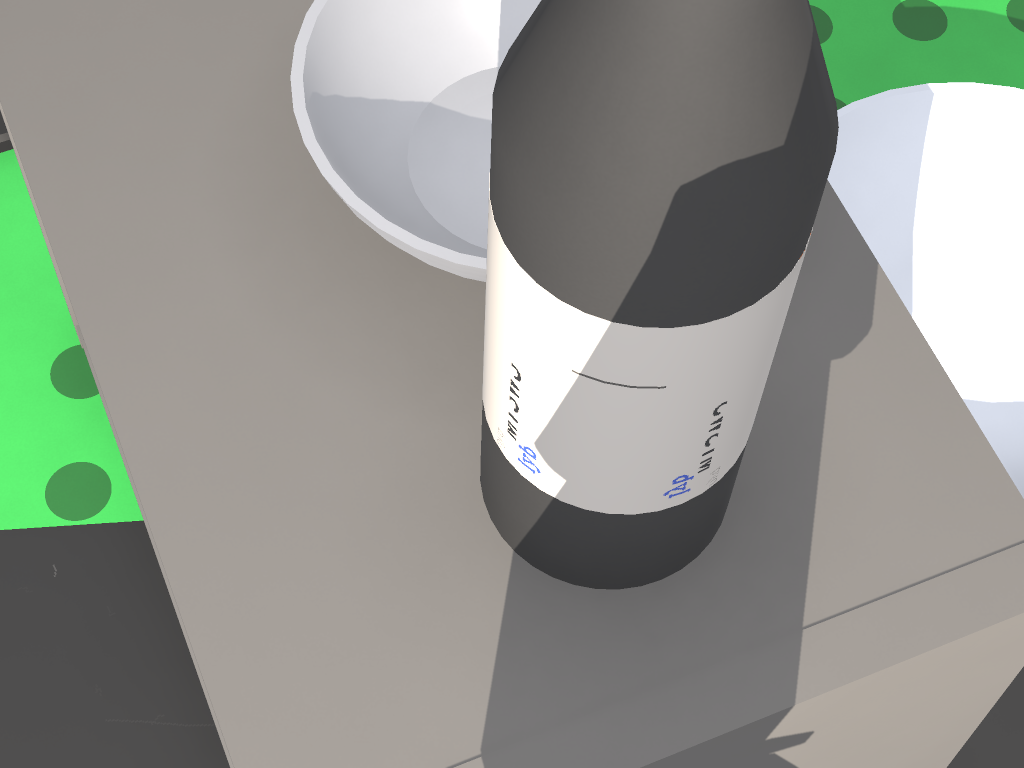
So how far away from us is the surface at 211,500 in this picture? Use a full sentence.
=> The depth of the surface at 211,500 is 0.425 metres.
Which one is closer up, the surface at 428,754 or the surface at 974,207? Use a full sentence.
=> Depth-wise, of the surface at 428,754 and the surface at 974,207, the nearer is the surface at 428,754.
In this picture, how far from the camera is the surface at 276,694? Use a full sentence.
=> From the lens, the surface at 276,694 is about 0.402 metres away.
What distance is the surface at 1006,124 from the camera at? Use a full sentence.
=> The distance from the camera to the surface at 1006,124 is 0.687 metres.
